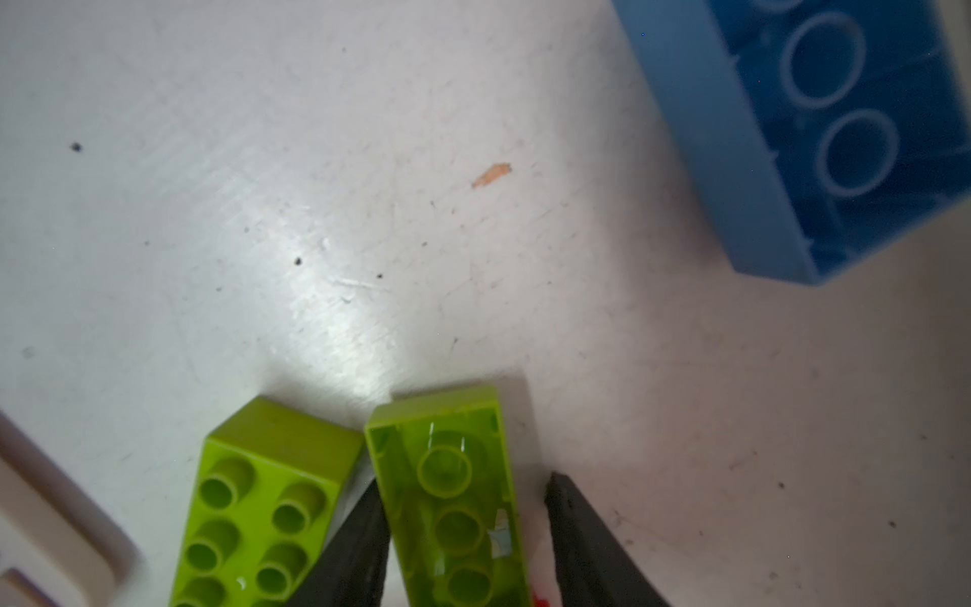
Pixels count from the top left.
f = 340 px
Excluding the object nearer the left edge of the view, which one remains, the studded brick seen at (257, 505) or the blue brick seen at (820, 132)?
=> the blue brick
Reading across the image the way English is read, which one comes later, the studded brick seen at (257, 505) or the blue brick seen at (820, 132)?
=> the blue brick
